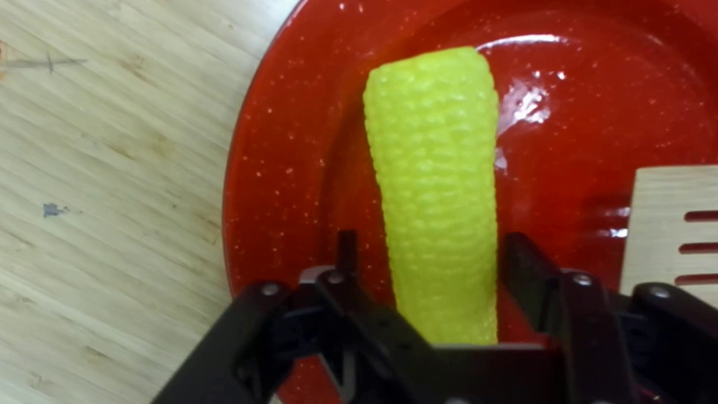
<question>Would you say the cob seen at (437, 190) sits under 10 centimetres away from the camera? Return a boolean.</question>
<answer>false</answer>
<question>So how far away from us is pixel (220, 180) in this picture?</question>
<answer>17.1 centimetres</answer>
<question>What's the range from the camera to pixel (156, 169)?</question>
<answer>17.0 centimetres</answer>
<question>is pixel (695, 143) closer than 7.9 centimetres to the camera
Return a boolean.</question>
<answer>false</answer>
<question>Does the gap between the lens and pixel (701, 26) exceed 7 centimetres? Return a boolean.</question>
<answer>true</answer>
<question>I want to know how far pixel (340, 202) is from the camera.</question>
<answer>16.7 centimetres</answer>
<question>Judging from the image, how far is the cob seen at (437, 190) from pixel (701, 26)?</question>
<answer>11.9 centimetres</answer>
<question>What distance separates pixel (685, 31) from the camera?</question>
<answer>15.3 centimetres</answer>
